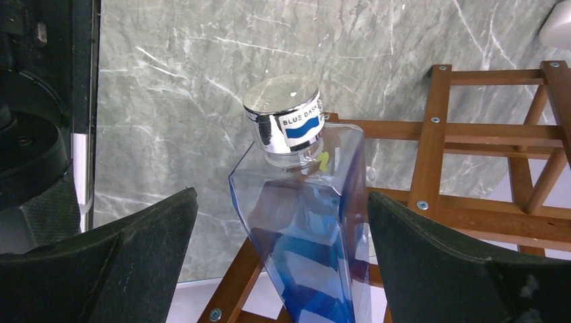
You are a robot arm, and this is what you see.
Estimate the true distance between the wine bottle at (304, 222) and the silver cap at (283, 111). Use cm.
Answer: I'd say 5.7 cm.
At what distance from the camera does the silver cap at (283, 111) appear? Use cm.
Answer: Approximately 11.5 cm.
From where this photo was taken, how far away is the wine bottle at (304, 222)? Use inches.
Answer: Maybe 5.6 in.
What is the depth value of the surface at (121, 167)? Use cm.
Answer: The surface at (121, 167) sits about 26.4 cm away.
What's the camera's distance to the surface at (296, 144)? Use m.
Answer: I'd estimate 0.126 m.
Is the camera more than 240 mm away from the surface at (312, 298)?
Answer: nope
